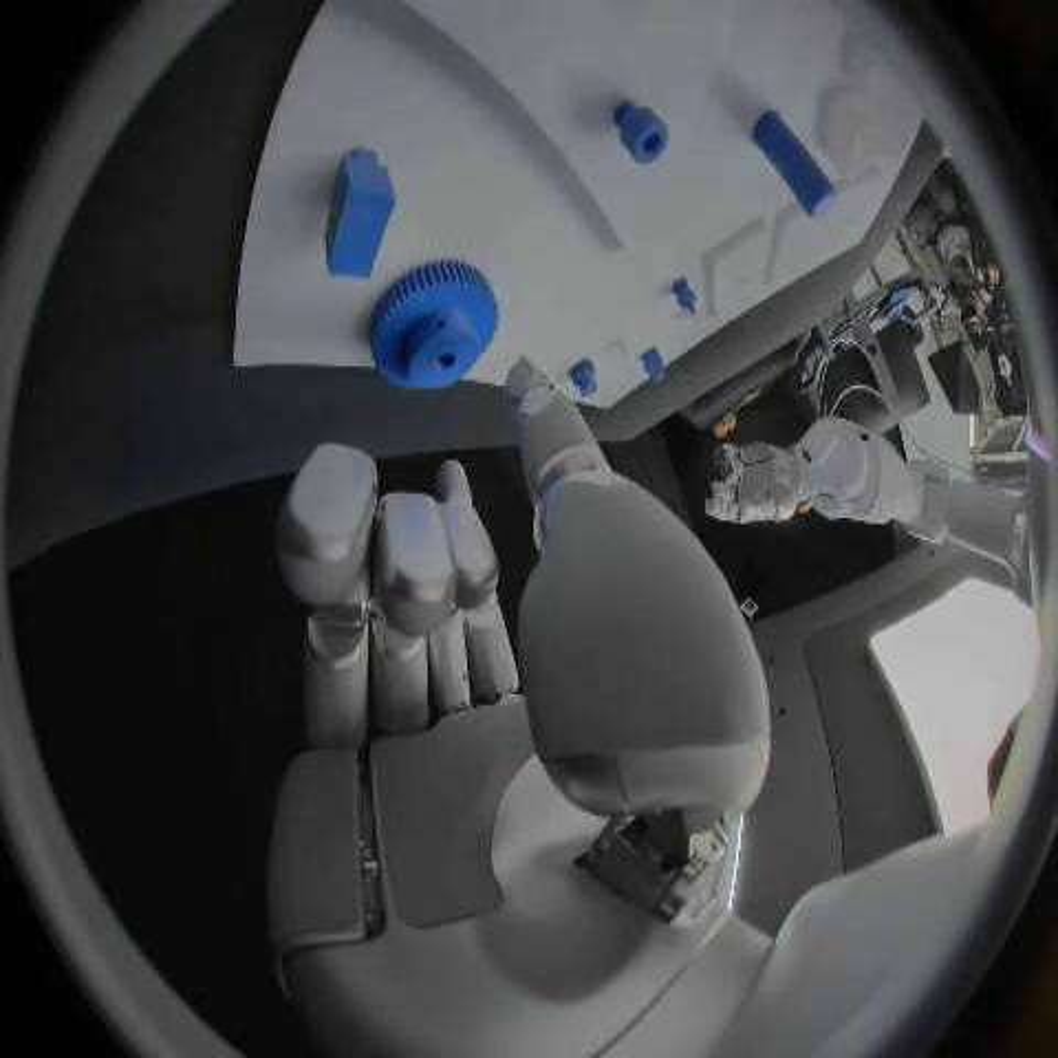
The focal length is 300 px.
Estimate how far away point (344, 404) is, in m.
0.16
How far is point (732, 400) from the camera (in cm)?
126.3
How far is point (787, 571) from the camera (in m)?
2.15
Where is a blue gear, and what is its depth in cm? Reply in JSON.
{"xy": [435, 320], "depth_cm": 10.7}
